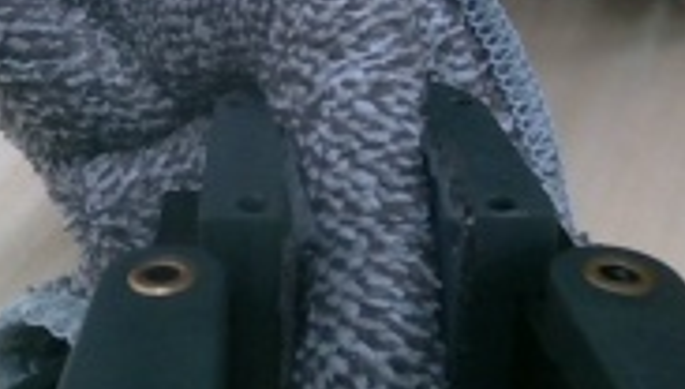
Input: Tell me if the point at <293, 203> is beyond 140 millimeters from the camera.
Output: No
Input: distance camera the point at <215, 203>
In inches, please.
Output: Roughly 3.1 inches
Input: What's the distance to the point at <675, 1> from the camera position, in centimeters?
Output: Roughly 24.8 centimeters
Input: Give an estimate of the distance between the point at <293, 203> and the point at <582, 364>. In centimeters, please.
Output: Roughly 3.3 centimeters
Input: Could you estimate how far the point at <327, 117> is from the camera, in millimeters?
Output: Roughly 94 millimeters
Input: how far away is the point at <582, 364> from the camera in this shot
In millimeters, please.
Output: Roughly 68 millimeters
